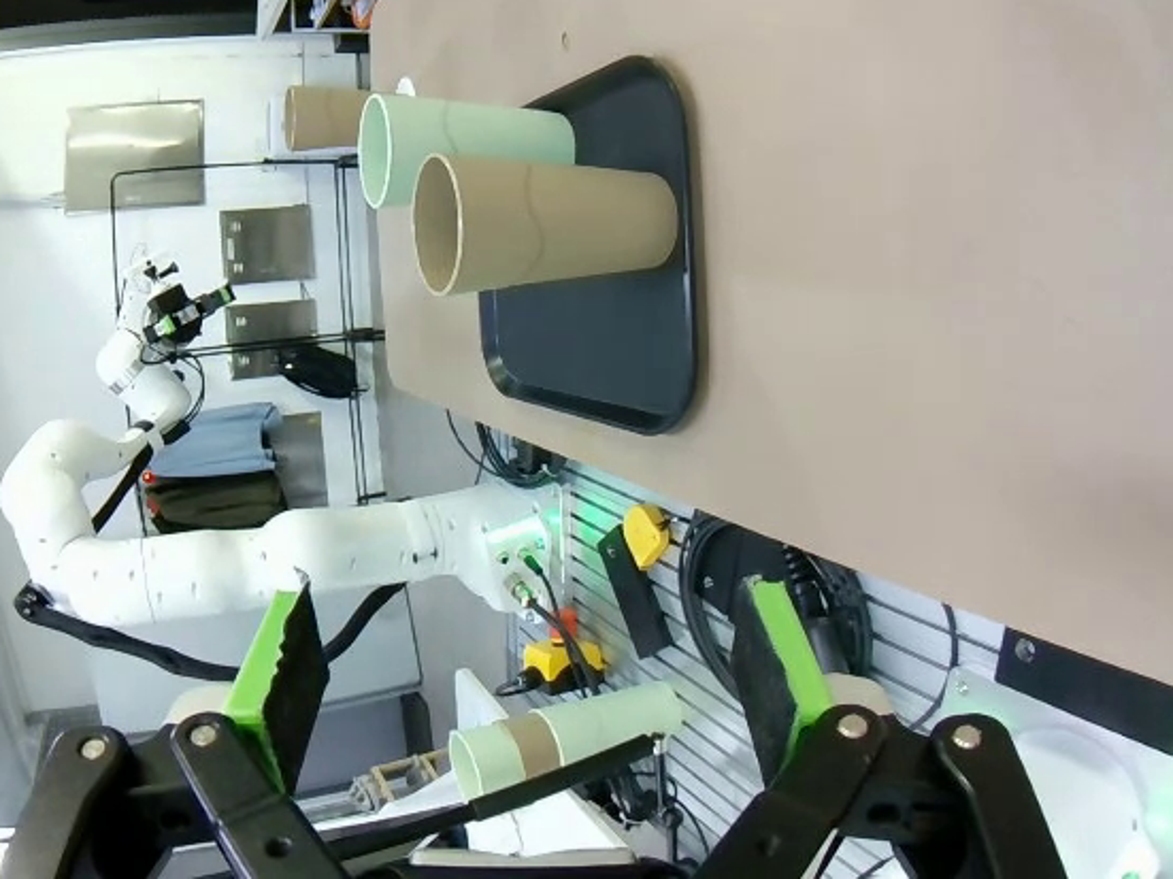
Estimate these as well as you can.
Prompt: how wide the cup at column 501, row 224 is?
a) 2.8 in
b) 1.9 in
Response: a) 2.8 in

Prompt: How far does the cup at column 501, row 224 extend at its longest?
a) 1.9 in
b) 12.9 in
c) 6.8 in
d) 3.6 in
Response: c) 6.8 in

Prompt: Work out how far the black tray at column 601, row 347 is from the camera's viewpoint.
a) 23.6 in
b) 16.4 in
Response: a) 23.6 in

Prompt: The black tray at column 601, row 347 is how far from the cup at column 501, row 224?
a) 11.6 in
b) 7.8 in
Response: b) 7.8 in

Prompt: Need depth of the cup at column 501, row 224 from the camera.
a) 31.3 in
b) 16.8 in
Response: b) 16.8 in

